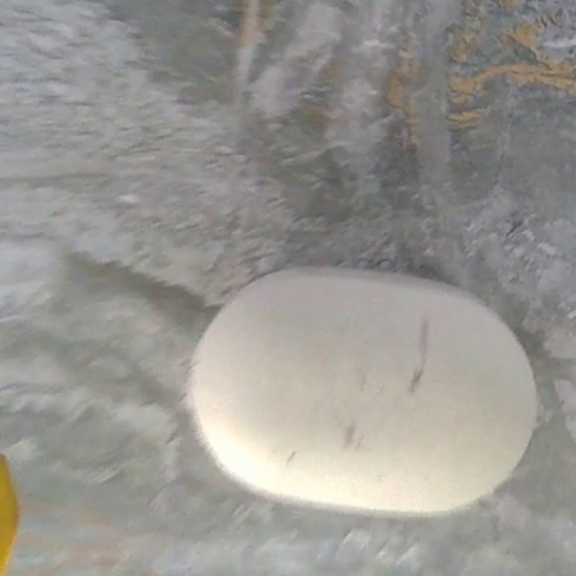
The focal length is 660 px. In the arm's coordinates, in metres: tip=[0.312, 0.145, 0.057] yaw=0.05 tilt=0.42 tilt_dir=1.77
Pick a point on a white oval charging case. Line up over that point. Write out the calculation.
White oval charging case: at (363, 392)
Where the gripper would land: (328, 439)
Offset right in the picture ~ 0.006 m
Offset up in the picture ~ 0.009 m
Picture right, in the arm's axes = (cos(yaw), sin(yaw)) = (cos(0.05), sin(0.05)) = (0.999, 0.050)
Picture up, in the arm's axes = (-sin(yaw), cos(yaw)) = (-0.050, 0.999)
Move = offset right * picture right + offset up * picture up = 0.006 * (0.999, 0.050) + 0.009 * (-0.050, 0.999) = (0.006, 0.009) m
New position = tip + move = (0.312, 0.145) + (0.006, 0.009) = (0.318, 0.154) m
Distance to move = sqrt(0.006**2 + 0.009**2) = 0.011 m
Already lined up (within 0.02 m)? 0.011 < 0.02, so yes
